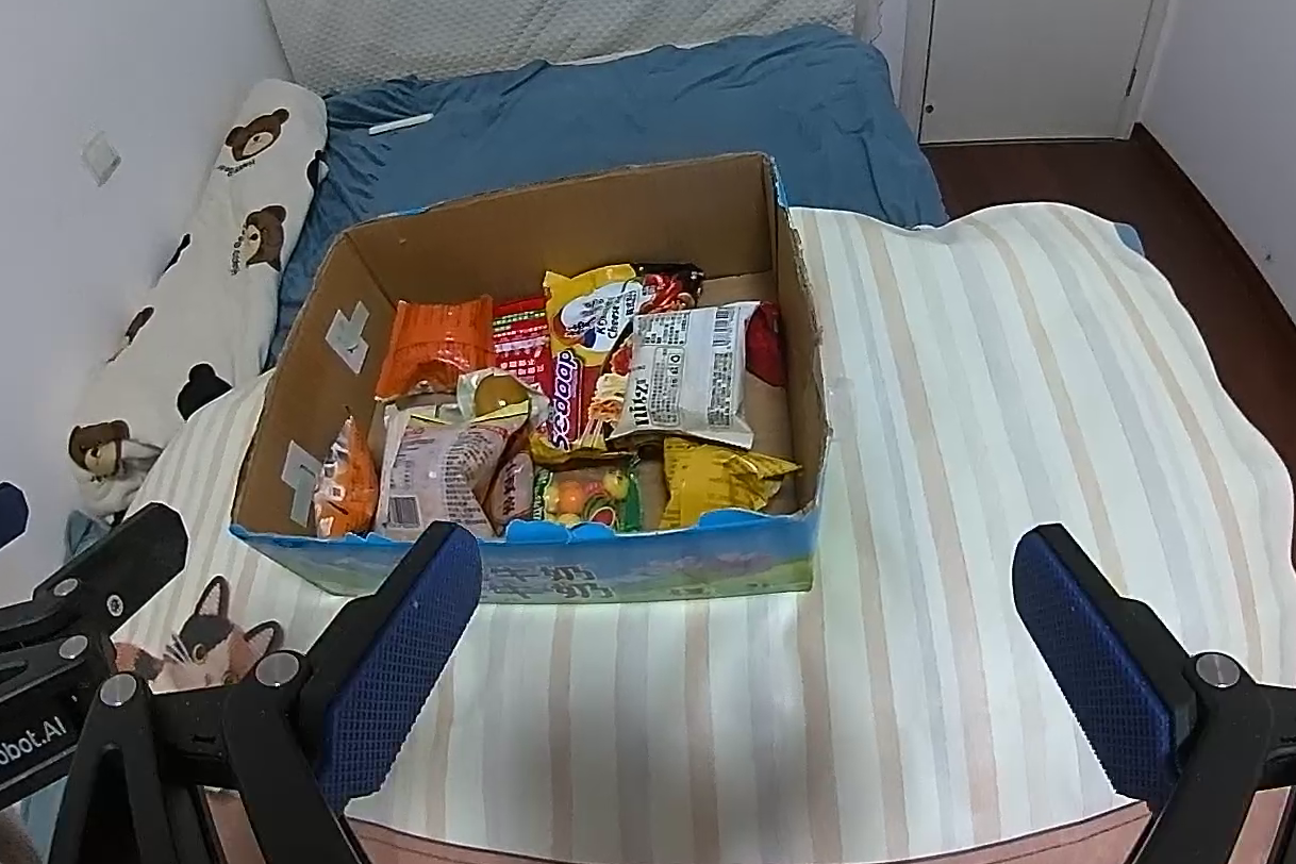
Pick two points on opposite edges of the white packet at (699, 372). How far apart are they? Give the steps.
Real size ≈ 7.5 cm
Edges: (628, 369), (743, 374)
Apparent size = sqrt((743 - 628)^2 + (374 - 369)^2) = 115 px
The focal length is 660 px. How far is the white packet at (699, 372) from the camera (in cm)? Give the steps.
Distance = focal length * real size / apparent size = 660 * 7.5 / 115 = 43.0 cm
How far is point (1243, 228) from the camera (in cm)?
165.4
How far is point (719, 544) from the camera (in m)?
0.309
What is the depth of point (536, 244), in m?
0.502
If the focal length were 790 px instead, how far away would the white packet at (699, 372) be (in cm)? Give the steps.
Distance = focal length * real size / apparent size = 790 * 7.5 / 115 = 51.5 cm
